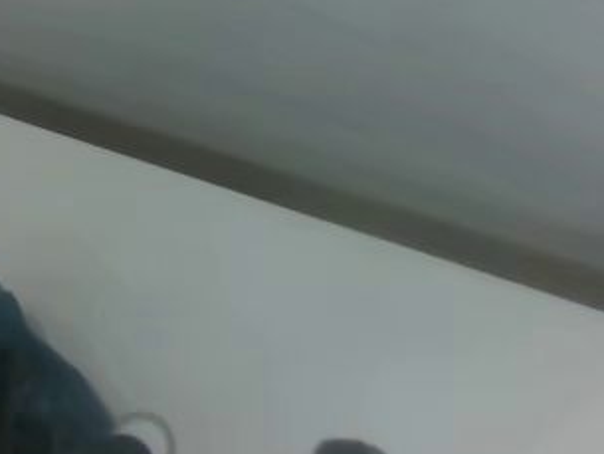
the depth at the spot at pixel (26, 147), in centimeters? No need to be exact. About 71cm from the camera.
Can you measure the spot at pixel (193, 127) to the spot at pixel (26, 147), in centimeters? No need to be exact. 11cm or so.
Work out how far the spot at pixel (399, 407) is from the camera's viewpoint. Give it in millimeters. Close to 634mm.
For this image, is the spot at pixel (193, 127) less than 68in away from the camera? yes
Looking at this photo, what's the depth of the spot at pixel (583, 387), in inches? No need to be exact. About 25in from the camera.
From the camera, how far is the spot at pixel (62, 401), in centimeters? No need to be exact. I'd say 61cm.
